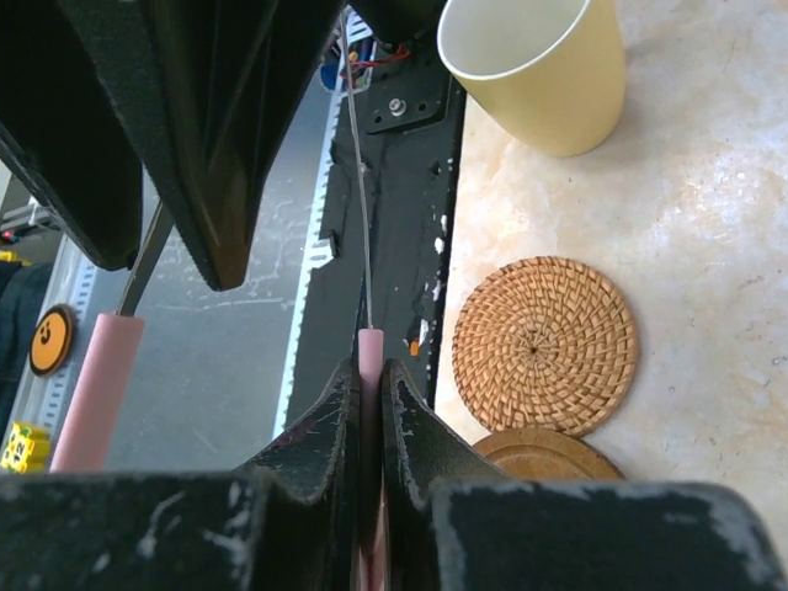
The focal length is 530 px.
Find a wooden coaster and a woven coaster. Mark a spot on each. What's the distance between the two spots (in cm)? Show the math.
Wooden coaster: at (53, 333), depth: about 62.7 cm
Woven coaster: at (547, 350), depth: about 29.7 cm
Gap across the image: about 48.8 cm
Depth gap = 62.7 - 29.7 = 33.0 cm
Total distance = sqrt(gap across the image^2 + depth gap^2) = sqrt(48.8^2 + 33.0^2) = 58.9 cm
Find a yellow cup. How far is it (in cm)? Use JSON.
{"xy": [553, 49], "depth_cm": 23.2}
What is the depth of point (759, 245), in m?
0.257
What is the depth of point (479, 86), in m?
0.260
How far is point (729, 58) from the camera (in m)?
0.289
